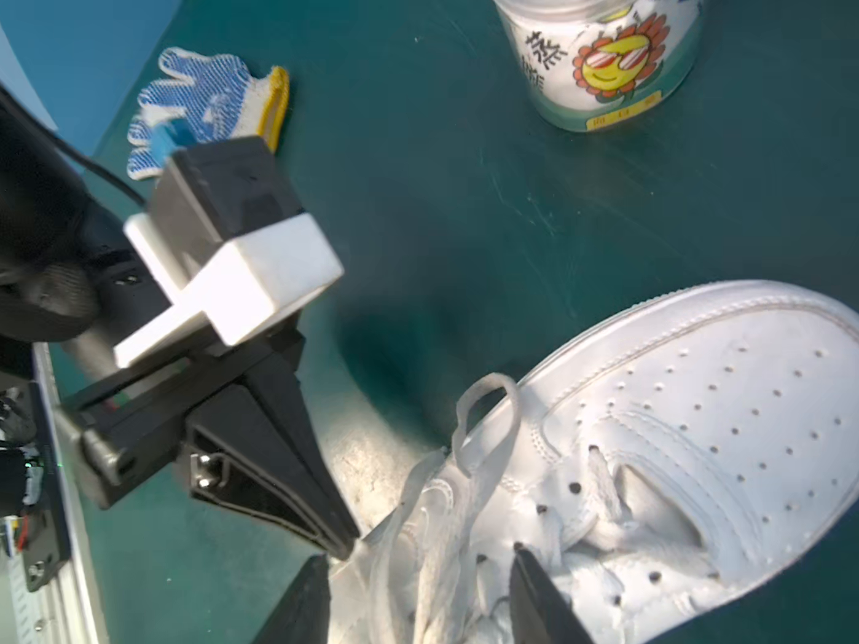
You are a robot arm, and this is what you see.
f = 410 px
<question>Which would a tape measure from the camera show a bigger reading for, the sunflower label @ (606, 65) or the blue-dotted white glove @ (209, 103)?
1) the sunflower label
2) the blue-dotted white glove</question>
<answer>2)</answer>
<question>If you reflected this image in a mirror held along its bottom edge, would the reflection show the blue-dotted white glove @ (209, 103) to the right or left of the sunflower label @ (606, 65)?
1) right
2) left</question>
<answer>2)</answer>
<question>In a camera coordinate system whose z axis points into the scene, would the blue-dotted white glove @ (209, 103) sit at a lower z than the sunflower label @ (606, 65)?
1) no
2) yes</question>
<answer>1)</answer>
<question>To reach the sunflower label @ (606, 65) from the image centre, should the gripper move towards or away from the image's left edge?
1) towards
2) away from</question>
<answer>2)</answer>
